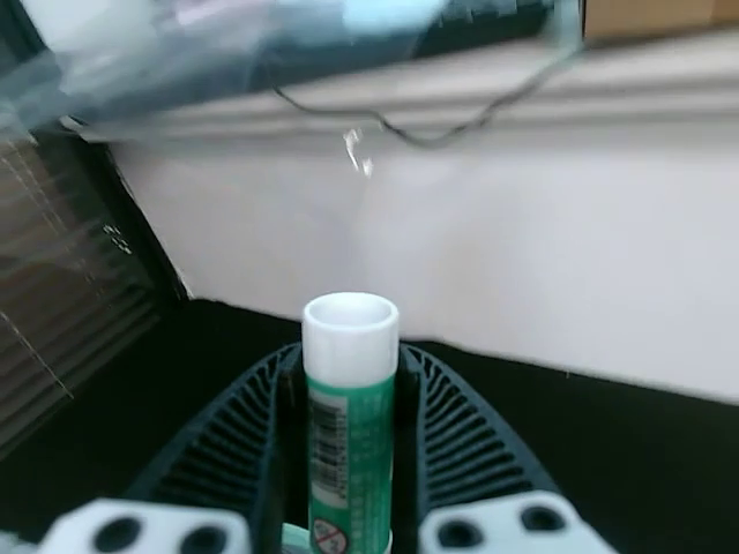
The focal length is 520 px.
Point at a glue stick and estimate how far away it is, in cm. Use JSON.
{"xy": [363, 418], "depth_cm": 11.6}
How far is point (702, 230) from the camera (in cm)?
32.4
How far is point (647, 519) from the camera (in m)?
0.358
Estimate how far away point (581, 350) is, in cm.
43.8
